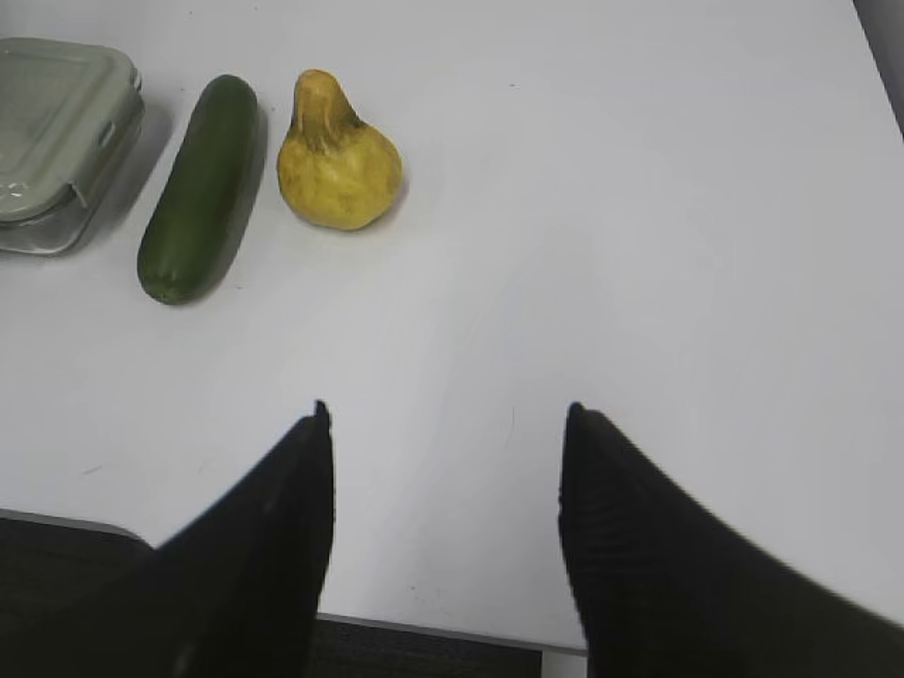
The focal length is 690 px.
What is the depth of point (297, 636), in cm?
9.6
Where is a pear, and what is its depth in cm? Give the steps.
Location: (336, 160)
Edges: (291, 119), (379, 218)
Apparent size = √((379 - 291)² + (218 - 119)²) = 132 px
Actual size ≈ 7.4 cm
Distance from the camera = focal length · actual size / apparent size = 690 · 7.4 / 132 = 38.7 cm
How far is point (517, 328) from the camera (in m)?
0.397
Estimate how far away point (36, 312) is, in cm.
38.7
